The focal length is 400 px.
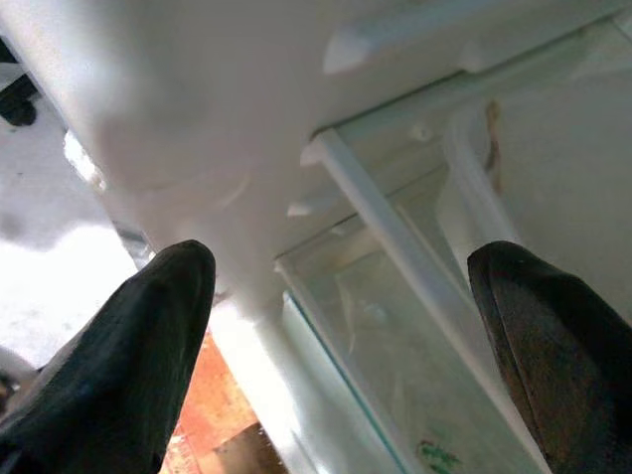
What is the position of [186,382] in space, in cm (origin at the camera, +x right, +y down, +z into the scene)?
(-2.7, 3.0, 8.4)

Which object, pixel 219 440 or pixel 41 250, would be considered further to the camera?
pixel 41 250

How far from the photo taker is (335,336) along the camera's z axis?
333 mm

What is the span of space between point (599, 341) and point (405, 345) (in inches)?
12.42

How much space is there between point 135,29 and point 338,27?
0.06m

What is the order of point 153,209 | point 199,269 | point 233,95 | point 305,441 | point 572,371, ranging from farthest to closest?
point 305,441 → point 153,209 → point 233,95 → point 199,269 → point 572,371

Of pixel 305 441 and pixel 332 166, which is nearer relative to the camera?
pixel 332 166

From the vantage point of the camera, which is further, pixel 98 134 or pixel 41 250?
pixel 41 250

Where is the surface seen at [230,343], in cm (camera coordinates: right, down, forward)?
(-10.9, 13.5, 51.0)

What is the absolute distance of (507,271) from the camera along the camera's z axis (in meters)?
0.08

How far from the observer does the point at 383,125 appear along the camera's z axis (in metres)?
0.17

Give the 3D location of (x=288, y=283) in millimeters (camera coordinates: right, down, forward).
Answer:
(-22, 39, 329)

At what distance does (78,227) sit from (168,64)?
77.2cm

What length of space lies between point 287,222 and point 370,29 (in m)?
0.15

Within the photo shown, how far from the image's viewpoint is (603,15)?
21.8 cm

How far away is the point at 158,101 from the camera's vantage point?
10.6 centimetres

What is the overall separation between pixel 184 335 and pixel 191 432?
0.51 meters

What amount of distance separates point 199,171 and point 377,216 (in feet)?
0.22

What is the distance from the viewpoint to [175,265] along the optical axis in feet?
0.28

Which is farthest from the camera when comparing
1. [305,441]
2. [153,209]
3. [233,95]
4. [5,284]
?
[5,284]

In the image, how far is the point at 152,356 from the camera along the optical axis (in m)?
0.07

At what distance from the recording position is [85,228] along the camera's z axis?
2.467ft

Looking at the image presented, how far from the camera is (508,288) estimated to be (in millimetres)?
83
